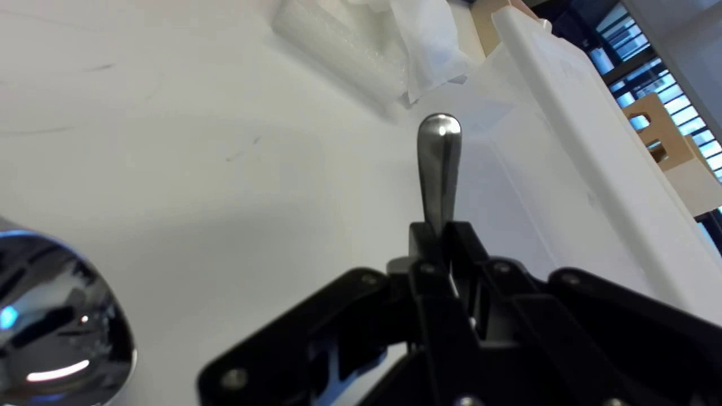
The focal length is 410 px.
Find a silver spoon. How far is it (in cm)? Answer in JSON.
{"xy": [440, 170], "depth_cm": 16.9}
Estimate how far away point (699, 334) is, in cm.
9.7
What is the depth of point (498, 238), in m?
0.398
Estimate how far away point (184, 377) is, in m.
0.164
